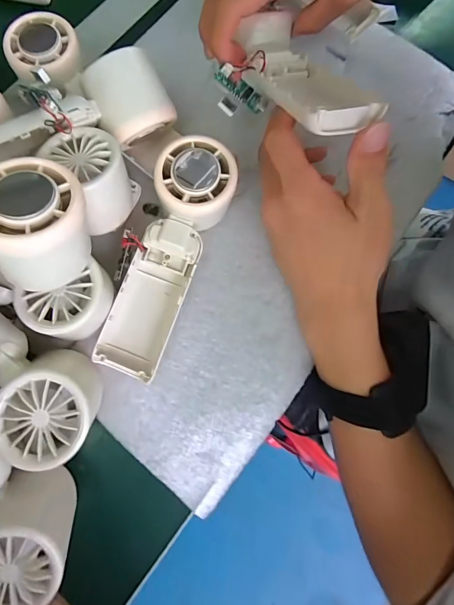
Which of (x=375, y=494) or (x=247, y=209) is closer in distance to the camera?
(x=247, y=209)

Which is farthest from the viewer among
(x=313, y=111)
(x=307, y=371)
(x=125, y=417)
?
(x=307, y=371)

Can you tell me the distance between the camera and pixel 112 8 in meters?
0.29

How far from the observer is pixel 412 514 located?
0.991ft

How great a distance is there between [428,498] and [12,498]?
0.897ft

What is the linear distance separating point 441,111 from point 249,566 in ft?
3.33

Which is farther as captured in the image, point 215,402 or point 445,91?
point 445,91

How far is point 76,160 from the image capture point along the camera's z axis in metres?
0.20

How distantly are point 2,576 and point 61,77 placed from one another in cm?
31.8

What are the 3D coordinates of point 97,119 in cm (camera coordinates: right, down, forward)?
(-8.9, -12.6, 21.8)

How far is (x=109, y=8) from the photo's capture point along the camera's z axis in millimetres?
293

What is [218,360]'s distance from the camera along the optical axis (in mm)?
271

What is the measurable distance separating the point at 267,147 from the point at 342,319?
0.12 meters

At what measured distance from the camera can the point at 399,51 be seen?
1.031 ft

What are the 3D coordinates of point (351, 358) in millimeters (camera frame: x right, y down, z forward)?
(74, 30, 249)

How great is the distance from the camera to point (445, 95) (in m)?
0.32

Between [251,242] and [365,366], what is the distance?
0.368 feet

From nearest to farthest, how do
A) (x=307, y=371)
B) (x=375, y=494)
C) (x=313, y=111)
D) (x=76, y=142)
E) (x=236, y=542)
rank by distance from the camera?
(x=313, y=111) < (x=76, y=142) < (x=307, y=371) < (x=375, y=494) < (x=236, y=542)

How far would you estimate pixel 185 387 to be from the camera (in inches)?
10.49

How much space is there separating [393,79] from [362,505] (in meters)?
0.34

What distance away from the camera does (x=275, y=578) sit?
985mm

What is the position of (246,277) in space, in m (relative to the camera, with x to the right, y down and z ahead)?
(0.012, -0.023, 0.278)
